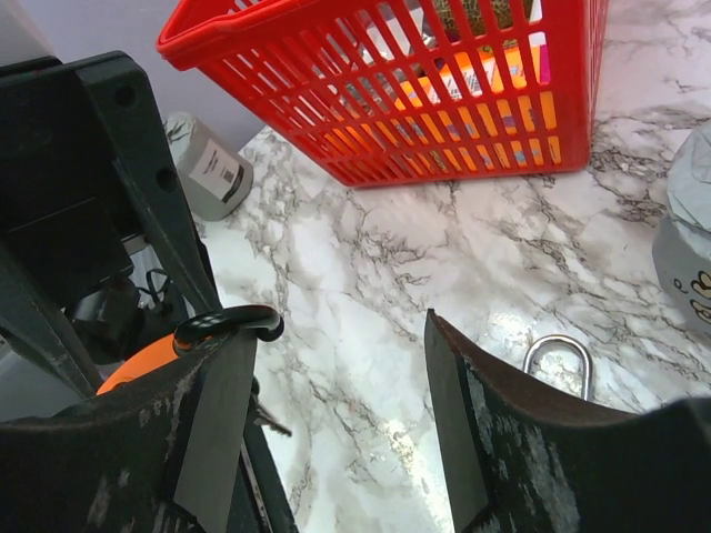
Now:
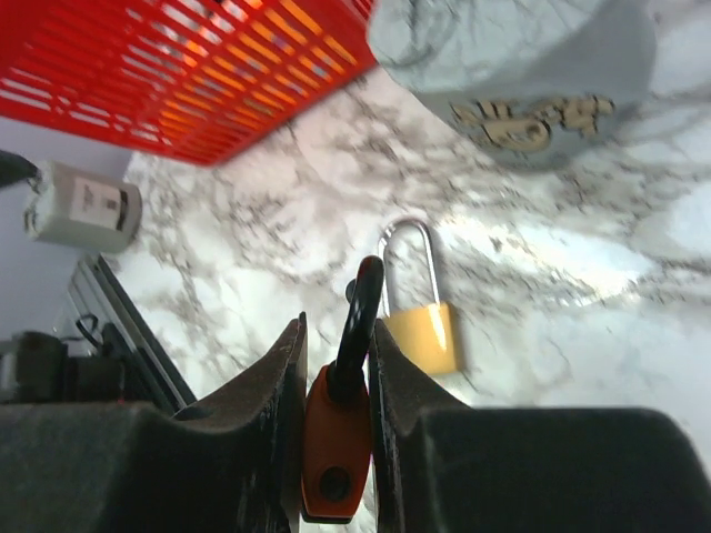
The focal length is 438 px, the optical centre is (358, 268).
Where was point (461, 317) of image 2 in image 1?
hidden
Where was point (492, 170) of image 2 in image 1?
[678, 330]
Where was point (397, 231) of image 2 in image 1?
[548, 343]
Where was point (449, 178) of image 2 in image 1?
[625, 316]
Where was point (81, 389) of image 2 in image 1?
[138, 344]
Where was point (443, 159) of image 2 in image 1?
[623, 294]
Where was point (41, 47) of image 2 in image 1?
[301, 42]
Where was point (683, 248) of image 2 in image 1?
out of view
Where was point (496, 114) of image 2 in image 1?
out of view
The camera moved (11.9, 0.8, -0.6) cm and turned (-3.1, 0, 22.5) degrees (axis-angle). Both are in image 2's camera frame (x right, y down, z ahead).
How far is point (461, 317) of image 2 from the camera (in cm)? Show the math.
Match in image 1: hidden, so can't triangulate
Depth by eye ≈ 28.7 cm
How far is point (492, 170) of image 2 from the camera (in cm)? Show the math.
Match in image 1: (678, 330)
Lens distortion: small
Corrected for the turn = (678, 330) rotated by (3.1, 0, -22.5) degrees = (673, 180)
Parallax in x = 673 - 492 = 181 px
Pixels from centre = 673 - 358 = 315 px
Depth = (focal length · move right - pixels from centre · move ahead) / parallax = (438 · 11.9 - 315 · (-0.6)) / 181 = (5212.2 - (-189)) / 181 = 5401.2 / 181 = 29.8 cm
